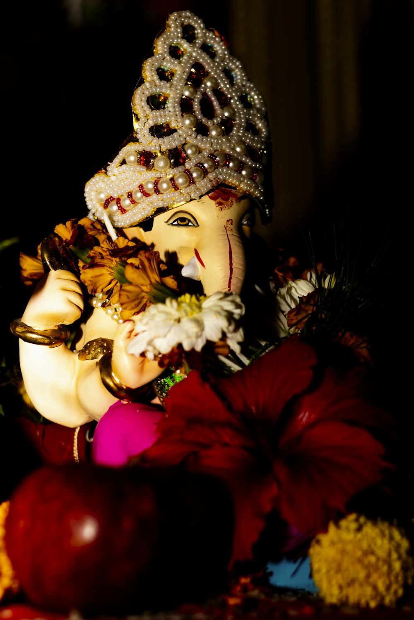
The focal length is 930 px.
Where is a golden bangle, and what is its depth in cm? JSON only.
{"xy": [39, 334], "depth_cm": 44.1}
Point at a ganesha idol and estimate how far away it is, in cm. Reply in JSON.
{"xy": [178, 363], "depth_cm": 39.0}
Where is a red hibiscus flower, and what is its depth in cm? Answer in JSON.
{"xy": [275, 438], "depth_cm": 38.6}
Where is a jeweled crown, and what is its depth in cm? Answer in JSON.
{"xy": [184, 130], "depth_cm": 45.4}
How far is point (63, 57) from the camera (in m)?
0.585
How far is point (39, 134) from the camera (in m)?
0.560
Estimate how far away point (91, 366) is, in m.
0.443
